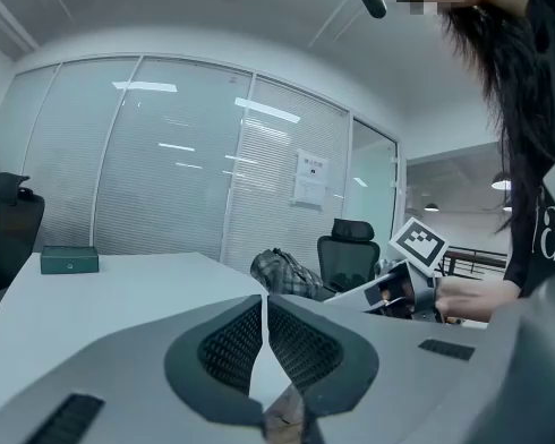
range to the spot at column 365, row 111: 1.73 metres.
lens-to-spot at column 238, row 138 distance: 1.26 metres.
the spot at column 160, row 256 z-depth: 0.87 metres.
